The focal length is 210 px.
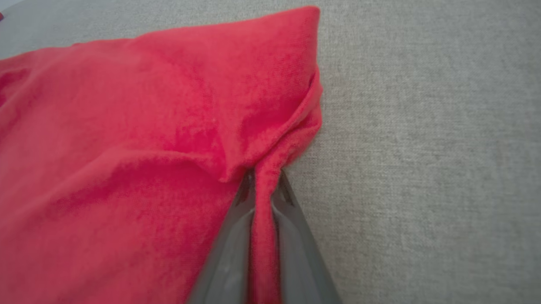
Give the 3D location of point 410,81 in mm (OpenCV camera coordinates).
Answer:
(65, -33, 100)

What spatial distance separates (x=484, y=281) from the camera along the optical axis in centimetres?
6.6

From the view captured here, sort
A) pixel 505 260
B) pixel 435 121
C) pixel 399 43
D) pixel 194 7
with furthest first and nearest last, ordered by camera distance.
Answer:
pixel 194 7, pixel 399 43, pixel 435 121, pixel 505 260

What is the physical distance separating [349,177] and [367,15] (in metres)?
0.098

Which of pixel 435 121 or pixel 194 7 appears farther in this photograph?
pixel 194 7

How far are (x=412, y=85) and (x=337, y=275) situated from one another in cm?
9.0

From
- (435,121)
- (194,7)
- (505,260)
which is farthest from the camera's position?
(194,7)

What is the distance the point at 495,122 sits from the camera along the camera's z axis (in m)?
0.084

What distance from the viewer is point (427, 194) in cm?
8.0

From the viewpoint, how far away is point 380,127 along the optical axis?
0.094 metres

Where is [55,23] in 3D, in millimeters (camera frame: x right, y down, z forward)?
(-231, -139, 226)

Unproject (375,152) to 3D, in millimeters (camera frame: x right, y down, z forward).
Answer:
(45, 0, 90)

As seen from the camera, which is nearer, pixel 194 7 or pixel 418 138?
pixel 418 138

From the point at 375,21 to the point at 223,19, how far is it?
9.6 cm

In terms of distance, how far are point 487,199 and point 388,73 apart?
0.068 meters

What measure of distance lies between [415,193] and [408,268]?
1.12 inches

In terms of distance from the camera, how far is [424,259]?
0.236 ft

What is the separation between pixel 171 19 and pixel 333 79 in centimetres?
13.6

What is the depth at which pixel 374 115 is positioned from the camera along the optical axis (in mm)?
96

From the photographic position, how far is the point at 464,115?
0.289 feet

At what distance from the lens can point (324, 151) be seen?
95 mm

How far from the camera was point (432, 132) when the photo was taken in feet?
0.289
